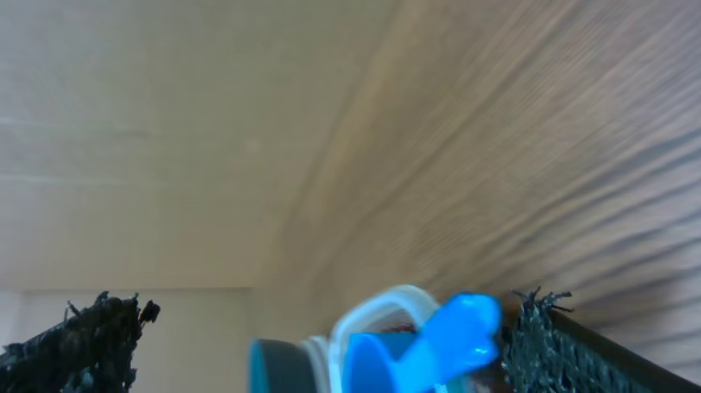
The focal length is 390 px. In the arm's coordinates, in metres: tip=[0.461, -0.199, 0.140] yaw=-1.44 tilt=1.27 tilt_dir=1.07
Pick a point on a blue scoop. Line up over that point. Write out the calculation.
Blue scoop: at (397, 362)
Going straight down, the gripper lands at: (695, 293)
Gap right in the image ≈ -0.097 m
Gap up in the image ≈ -0.044 m
Image right, in the arm's axes = (cos(yaw), sin(yaw)) = (cos(-1.44), sin(-1.44)) = (0.130, -0.991)
Image up, in the arm's axes = (-sin(yaw), cos(yaw)) = (0.991, 0.130)
Move = gap right · image right + gap up · image up = -0.097 · (0.130, -0.991) + (-0.044) · (0.991, 0.130) = (-0.056, 0.090) m
Target = tip + move = (0.461, -0.199) + (-0.056, 0.090) = (0.405, -0.109) m
Distance to move = √((-0.056)² + 0.090²) = 0.106 m
Lined up already (within 0.02 m)? 0.106 ≥ 0.02, so no
